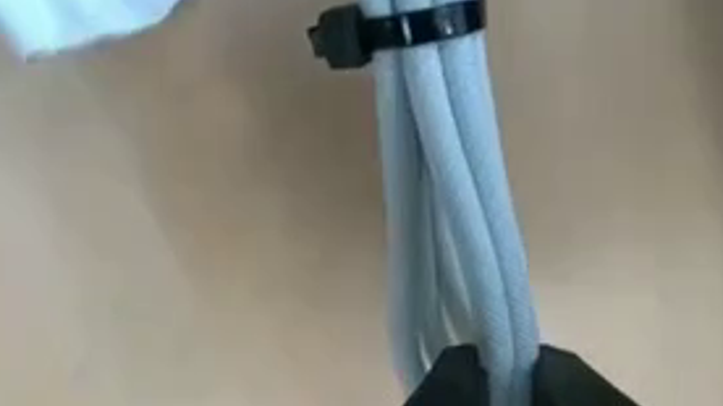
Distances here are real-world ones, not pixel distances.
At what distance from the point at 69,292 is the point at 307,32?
5.1cm

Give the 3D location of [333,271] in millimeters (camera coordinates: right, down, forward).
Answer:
(-4, 10, 120)

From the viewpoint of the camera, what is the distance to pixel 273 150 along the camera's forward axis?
114mm

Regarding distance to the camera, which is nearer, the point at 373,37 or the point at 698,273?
the point at 373,37

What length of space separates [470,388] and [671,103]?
0.05 m

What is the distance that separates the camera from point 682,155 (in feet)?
0.36

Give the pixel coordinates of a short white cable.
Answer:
(433, 95)

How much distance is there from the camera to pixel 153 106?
0.11m

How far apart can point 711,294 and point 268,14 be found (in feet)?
0.23

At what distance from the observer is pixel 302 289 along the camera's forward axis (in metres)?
0.12

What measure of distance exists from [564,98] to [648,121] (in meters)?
0.01

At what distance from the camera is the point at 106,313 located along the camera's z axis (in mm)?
126

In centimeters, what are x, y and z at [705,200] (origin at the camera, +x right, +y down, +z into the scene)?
(4.6, 0.0, 11.1)

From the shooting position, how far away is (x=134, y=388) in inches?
5.12

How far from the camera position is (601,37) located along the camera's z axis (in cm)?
10.5

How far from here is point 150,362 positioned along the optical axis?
0.421ft

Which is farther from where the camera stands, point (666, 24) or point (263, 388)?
point (263, 388)
